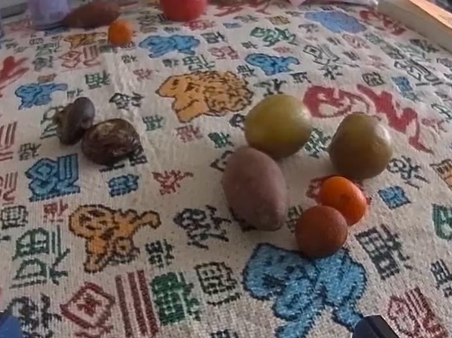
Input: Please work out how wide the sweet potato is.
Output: The width of the sweet potato is 0.038 meters.
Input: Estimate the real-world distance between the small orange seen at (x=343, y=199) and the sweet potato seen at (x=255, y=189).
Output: The distance separating the small orange and the sweet potato is roughly 0.057 meters.
